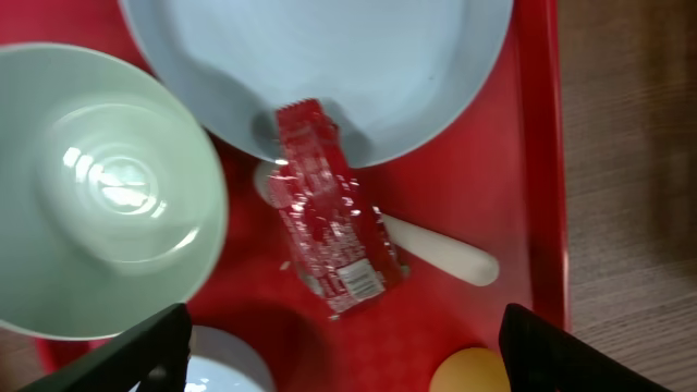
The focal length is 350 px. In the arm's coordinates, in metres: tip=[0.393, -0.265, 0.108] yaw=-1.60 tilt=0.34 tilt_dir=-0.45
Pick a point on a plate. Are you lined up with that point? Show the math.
Plate: at (390, 58)
Where the gripper would land: (322, 241)
Gap right in the image ~ 0.038 m
Gap up in the image ~ 0.095 m
Image right, in the arm's axes = (cos(yaw), sin(yaw)) = (cos(-1.60), sin(-1.60)) = (-0.029, -1.000)
Image up, in the arm's axes = (-sin(yaw), cos(yaw)) = (1.000, -0.029)
Move = gap right * image right + gap up * image up = 0.038 * (-0.029, -1.000) + 0.095 * (1.000, -0.029) = (0.094, -0.041) m
New position = tip + move = (0.393, -0.265) + (0.094, -0.041) = (0.487, -0.306) m
Distance to move = sqrt(0.094**2 + (-0.041)**2) = 0.103 m
Lined up (within 0.02 m)? 0.103 >= 0.02, so no
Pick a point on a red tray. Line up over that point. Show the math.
Red tray: at (475, 186)
Where the gripper would land: (322, 241)
Gap right in the image ~ 0.094 m
Gap up in the image ~ 0.024 m
Image right, in the arm's axes = (cos(yaw), sin(yaw)) = (cos(-1.60), sin(-1.60)) = (-0.029, -1.000)
Image up, in the arm's axes = (-sin(yaw), cos(yaw)) = (1.000, -0.029)
Move = gap right * image right + gap up * image up = 0.094 * (-0.029, -1.000) + 0.024 * (1.000, -0.029) = (0.021, -0.095) m
New position = tip + move = (0.393, -0.265) + (0.021, -0.095) = (0.414, -0.360) m
Distance to move = sqrt(0.021**2 + (-0.095)**2) = 0.097 m
Lined up before the move (within 0.02 m)? 0.097 >= 0.02, so no
